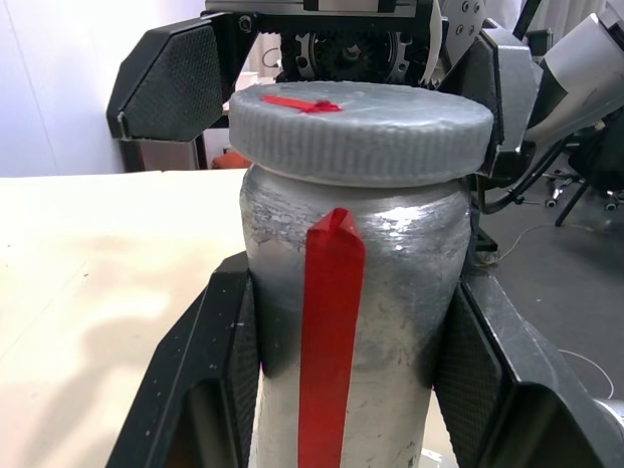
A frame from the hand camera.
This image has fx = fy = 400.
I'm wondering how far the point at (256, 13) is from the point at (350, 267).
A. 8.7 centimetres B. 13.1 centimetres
A.
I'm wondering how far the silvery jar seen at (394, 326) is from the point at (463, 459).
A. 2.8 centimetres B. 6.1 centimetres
A.
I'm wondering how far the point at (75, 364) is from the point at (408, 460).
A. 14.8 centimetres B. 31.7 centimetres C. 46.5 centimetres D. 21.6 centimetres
B.
